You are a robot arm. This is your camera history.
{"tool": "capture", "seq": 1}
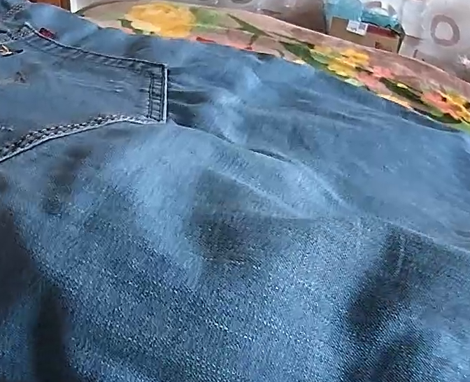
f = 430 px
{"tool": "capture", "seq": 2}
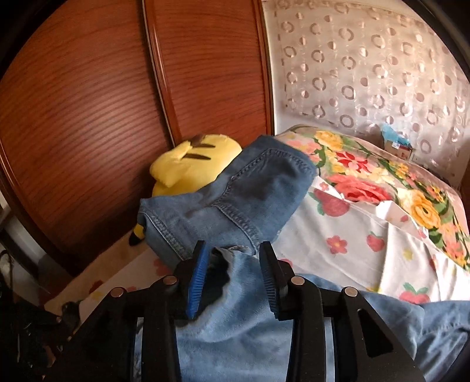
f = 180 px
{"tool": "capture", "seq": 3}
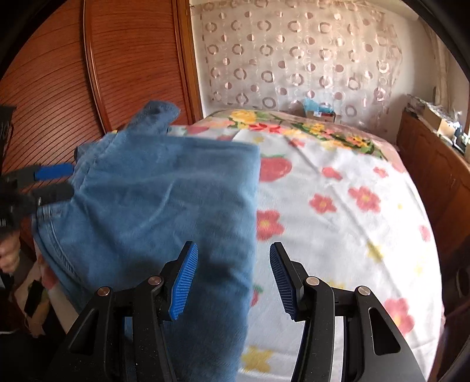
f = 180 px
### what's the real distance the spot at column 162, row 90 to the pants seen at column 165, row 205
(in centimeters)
around 108.8cm

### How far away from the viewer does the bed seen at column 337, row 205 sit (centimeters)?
around 20.4cm

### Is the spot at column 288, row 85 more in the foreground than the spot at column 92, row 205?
no

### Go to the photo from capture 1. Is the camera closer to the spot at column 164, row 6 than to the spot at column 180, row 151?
no

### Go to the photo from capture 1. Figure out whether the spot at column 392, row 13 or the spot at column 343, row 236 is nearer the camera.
the spot at column 343, row 236

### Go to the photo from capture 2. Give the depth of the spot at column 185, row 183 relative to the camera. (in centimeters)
around 48.0cm

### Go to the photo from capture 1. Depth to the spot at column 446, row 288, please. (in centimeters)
around 11.5cm

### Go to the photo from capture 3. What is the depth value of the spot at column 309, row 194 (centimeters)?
around 22.4cm

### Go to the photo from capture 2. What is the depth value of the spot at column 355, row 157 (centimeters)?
around 85.8cm

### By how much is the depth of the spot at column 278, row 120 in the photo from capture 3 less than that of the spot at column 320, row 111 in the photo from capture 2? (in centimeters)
40.9cm

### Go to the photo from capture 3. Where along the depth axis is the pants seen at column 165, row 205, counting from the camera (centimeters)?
around 17.9cm

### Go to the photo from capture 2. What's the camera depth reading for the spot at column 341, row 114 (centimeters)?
around 143.0cm

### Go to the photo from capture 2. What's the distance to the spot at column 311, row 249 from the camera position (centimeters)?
around 22.6cm

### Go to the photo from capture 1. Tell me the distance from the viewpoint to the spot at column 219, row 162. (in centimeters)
around 14.8cm

